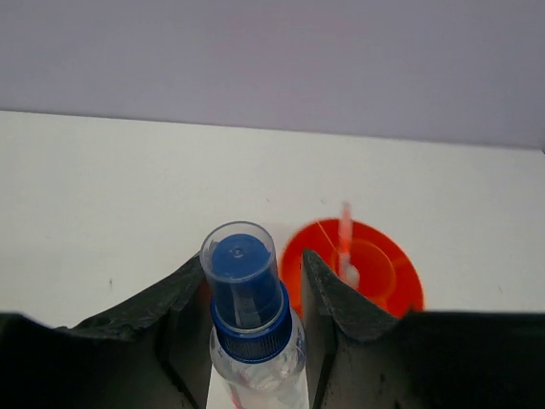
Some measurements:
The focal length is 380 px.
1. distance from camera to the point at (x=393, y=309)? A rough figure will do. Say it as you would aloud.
thirty-eight centimetres
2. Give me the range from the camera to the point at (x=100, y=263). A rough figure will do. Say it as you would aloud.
forty-two centimetres
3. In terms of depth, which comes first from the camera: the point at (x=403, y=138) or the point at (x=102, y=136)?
the point at (x=102, y=136)
